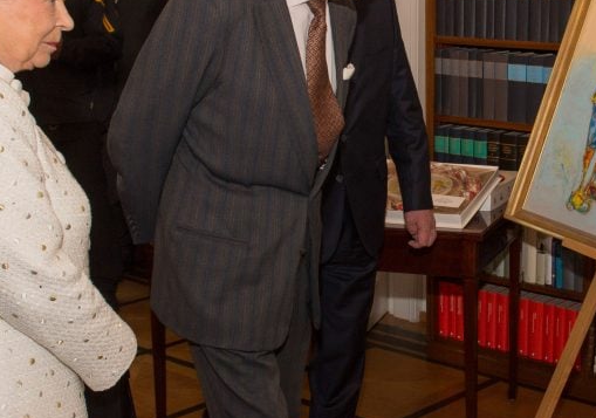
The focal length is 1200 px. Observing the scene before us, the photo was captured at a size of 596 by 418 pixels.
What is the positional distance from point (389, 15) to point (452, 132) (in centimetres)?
156

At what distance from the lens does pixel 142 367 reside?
471 cm

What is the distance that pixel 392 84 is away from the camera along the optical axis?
10.6ft

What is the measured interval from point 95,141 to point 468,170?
6.08 feet

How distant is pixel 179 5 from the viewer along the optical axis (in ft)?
7.82

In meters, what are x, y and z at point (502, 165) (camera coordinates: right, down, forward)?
(0.78, -0.16, 4.50)

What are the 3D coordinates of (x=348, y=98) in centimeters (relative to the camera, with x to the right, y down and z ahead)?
(13, -28, 308)

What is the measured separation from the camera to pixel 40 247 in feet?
5.64

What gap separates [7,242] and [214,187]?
0.78m

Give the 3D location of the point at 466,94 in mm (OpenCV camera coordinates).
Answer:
(647, -441, 4574)

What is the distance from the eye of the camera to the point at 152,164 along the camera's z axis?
2453mm

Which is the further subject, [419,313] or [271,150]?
[419,313]

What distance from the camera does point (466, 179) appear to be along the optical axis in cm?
373

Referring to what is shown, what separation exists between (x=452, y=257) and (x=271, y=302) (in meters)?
1.19

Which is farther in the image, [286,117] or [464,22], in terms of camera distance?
[464,22]

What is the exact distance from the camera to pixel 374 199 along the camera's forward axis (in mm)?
3141

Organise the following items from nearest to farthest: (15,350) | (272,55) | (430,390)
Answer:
(15,350) < (272,55) < (430,390)

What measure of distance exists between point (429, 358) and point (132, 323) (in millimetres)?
1336

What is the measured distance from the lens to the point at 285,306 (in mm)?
2458

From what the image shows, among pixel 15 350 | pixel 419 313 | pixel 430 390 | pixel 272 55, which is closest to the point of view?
pixel 15 350

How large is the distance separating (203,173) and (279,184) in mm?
154

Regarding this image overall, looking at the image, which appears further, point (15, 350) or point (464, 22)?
point (464, 22)

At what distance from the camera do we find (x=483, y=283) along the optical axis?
466cm
